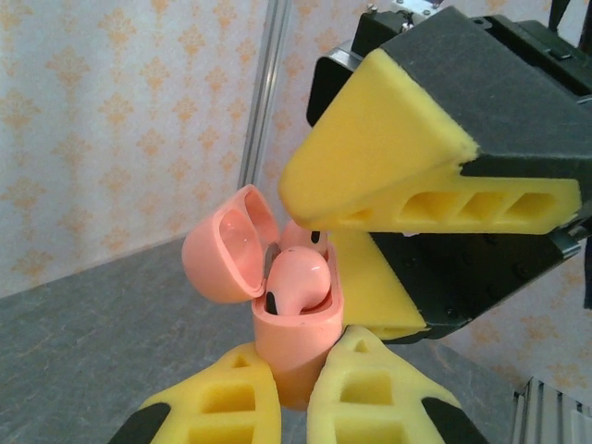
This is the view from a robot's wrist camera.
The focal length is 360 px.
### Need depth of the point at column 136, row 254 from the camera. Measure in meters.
~0.733 meters

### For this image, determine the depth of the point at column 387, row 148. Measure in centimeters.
~7.1 centimeters

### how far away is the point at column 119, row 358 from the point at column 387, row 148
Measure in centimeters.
~55.1 centimeters

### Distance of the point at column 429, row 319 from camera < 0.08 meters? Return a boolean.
false

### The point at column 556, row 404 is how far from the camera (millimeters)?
~617 millimeters

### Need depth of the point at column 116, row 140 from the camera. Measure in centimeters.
~62.0 centimeters

